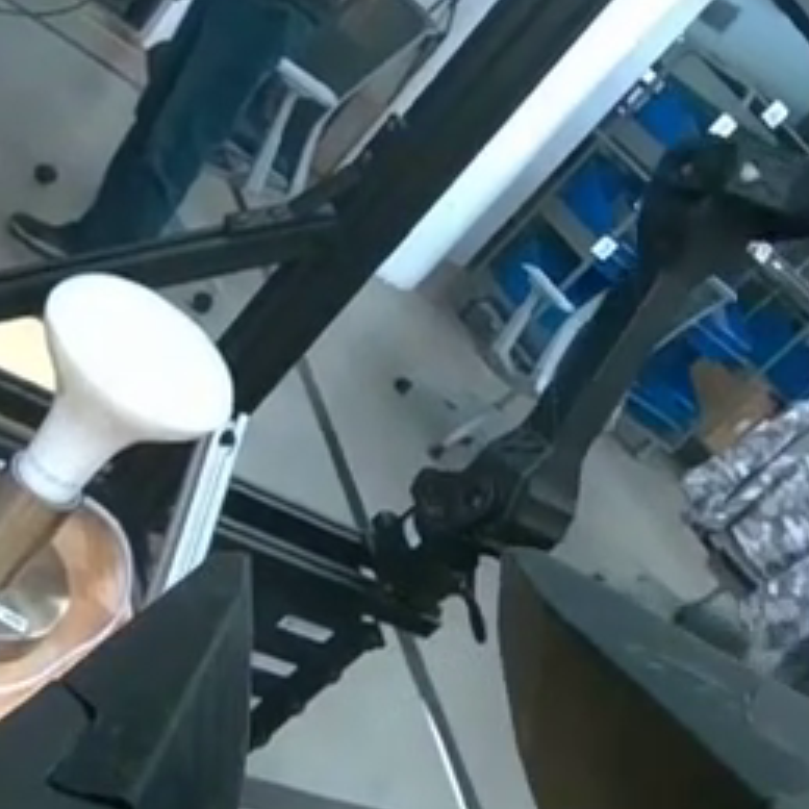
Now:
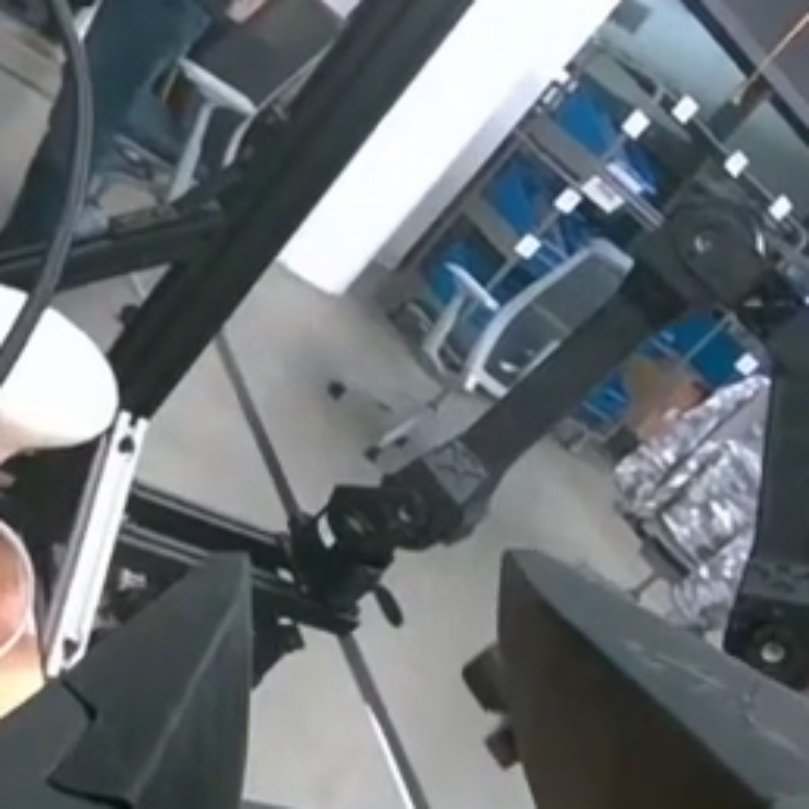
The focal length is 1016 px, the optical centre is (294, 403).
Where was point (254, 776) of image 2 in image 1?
[298, 770]
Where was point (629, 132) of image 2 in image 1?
[715, 136]
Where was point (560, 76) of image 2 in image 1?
[646, 76]
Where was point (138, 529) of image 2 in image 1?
[233, 522]
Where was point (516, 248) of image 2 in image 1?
[593, 249]
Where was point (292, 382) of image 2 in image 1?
[358, 377]
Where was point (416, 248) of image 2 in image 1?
[489, 246]
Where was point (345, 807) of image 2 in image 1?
[397, 803]
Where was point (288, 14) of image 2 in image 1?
[373, 6]
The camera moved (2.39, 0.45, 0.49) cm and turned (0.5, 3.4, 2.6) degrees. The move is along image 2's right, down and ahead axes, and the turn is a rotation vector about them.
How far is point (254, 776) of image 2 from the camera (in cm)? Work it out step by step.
Same point in image 1: (298, 770)
Lens distortion: small
Without the rotation = (298, 770) rotated by (-0.5, -3.4, -2.6) degrees = (255, 781)
Shift in y = 781 - 776 = 5 px, too small to triangulate
Depth by eye ≈ 198.7 cm
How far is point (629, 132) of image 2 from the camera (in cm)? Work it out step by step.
Same point in image 1: (715, 136)
Lens distortion: small
Without the rotation = (715, 136) rotated by (-0.5, -3.4, -2.6) degrees = (633, 134)
Shift in x = 633 - 629 = 4 px, too small to triangulate
Depth by eye ≈ 464.6 cm
